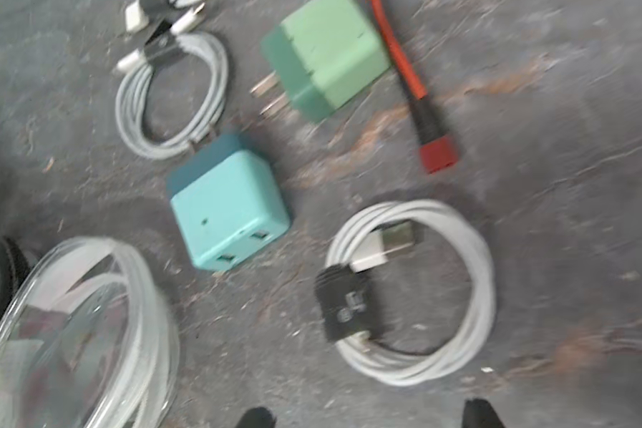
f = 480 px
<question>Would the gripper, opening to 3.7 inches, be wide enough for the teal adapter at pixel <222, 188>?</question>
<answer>yes</answer>
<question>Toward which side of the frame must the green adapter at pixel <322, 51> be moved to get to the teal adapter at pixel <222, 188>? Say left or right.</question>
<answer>left</answer>
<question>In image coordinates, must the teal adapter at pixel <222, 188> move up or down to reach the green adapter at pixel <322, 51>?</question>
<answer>up</answer>
